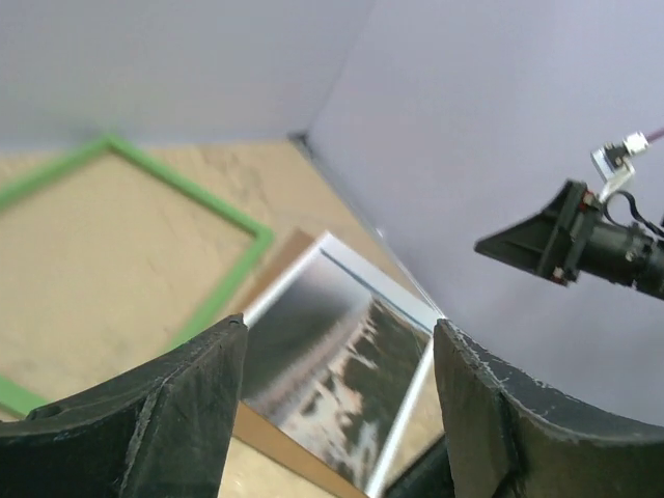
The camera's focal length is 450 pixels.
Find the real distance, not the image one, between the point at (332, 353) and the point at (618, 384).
50.0 centimetres
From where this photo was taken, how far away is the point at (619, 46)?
62.5 centimetres
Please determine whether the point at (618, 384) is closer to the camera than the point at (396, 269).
yes
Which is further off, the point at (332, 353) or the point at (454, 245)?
the point at (454, 245)
